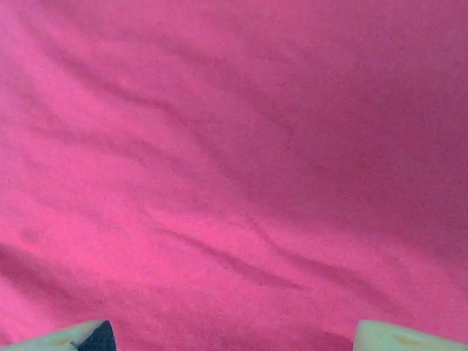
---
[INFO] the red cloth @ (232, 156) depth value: 156 mm
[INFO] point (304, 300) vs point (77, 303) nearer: point (304, 300)
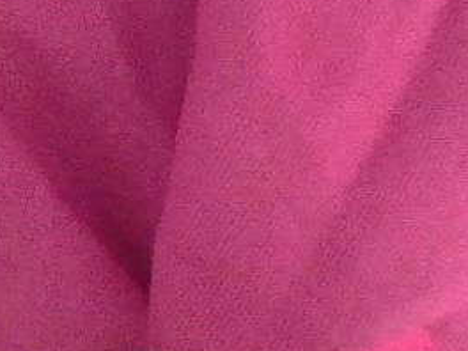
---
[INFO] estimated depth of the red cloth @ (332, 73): 76 mm
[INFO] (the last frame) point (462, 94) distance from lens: 77 mm
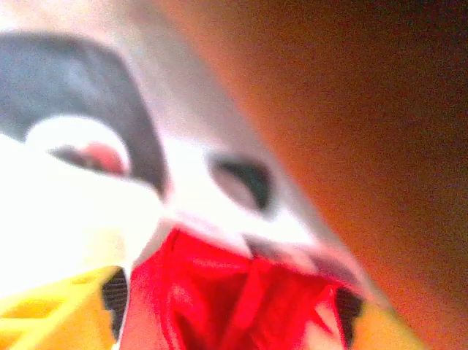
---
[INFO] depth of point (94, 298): 73 mm
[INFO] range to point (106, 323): 79 mm
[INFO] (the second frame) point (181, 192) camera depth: 78 mm
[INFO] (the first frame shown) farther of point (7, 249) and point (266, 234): point (7, 249)
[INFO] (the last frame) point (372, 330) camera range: 69 mm
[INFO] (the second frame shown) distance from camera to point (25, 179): 84 mm
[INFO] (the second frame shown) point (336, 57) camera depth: 76 mm
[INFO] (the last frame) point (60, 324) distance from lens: 59 mm
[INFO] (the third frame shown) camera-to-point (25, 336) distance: 57 mm
